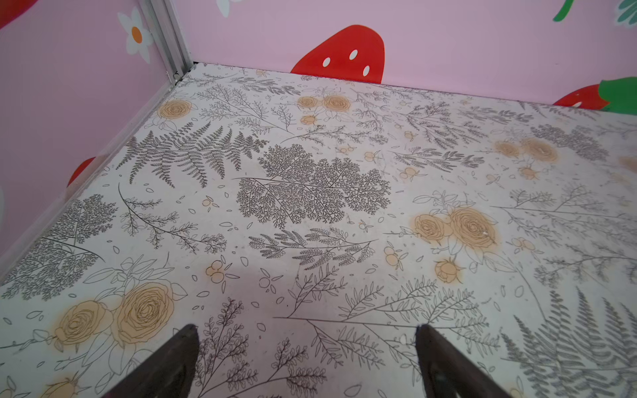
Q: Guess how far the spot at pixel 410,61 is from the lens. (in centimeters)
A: 35.6 cm
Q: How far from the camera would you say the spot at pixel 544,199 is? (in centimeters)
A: 23.2 cm
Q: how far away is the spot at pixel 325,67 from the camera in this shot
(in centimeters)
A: 37.9 cm
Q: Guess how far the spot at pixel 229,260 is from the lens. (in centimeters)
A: 18.2 cm
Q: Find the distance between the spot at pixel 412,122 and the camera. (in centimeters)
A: 29.8 cm
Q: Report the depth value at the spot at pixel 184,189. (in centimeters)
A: 22.0 cm
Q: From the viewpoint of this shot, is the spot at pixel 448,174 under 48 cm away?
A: Yes
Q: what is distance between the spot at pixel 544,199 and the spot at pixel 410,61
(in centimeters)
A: 25.8 cm
